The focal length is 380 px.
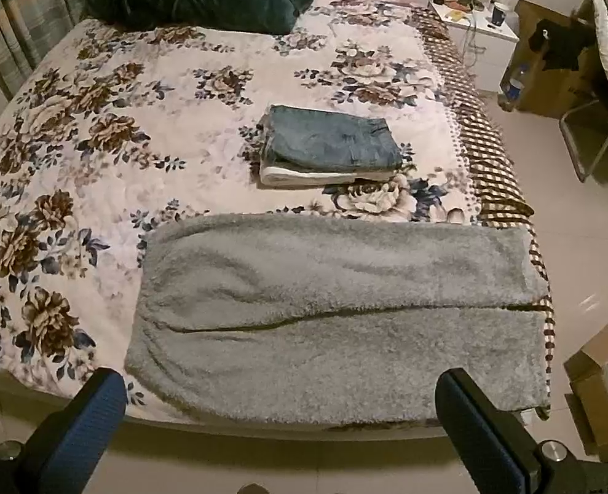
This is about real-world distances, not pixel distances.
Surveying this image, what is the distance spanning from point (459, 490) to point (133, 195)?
1.340 m

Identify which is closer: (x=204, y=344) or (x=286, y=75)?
(x=204, y=344)

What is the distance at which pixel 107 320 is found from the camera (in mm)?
727

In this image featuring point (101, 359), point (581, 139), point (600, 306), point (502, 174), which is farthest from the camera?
point (581, 139)

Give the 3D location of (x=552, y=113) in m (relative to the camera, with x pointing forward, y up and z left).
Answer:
(1.972, 0.882, -1.634)

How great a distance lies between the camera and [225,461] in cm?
100.4

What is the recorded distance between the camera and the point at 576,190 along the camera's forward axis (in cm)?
172.4

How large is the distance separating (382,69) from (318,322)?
36.91 inches

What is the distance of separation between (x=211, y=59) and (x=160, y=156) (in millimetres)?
508

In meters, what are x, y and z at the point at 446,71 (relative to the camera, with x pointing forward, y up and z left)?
(1.248, 0.663, -0.543)

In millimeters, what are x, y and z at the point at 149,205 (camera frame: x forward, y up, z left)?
(860, 103, 373)

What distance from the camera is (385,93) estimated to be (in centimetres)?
112.8

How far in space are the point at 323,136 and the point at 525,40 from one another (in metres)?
1.769

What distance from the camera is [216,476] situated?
977 millimetres

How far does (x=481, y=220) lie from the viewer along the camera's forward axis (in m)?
0.867

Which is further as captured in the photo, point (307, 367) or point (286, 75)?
point (286, 75)

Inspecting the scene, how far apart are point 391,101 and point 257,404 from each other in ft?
3.113

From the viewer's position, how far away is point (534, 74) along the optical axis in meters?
1.722

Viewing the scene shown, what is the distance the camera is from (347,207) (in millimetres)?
868

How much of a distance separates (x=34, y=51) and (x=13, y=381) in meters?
1.538

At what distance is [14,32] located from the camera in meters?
1.125

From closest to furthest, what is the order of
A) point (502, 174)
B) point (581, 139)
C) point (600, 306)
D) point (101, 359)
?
point (101, 359), point (502, 174), point (600, 306), point (581, 139)

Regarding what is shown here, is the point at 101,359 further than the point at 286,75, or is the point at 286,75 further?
the point at 286,75
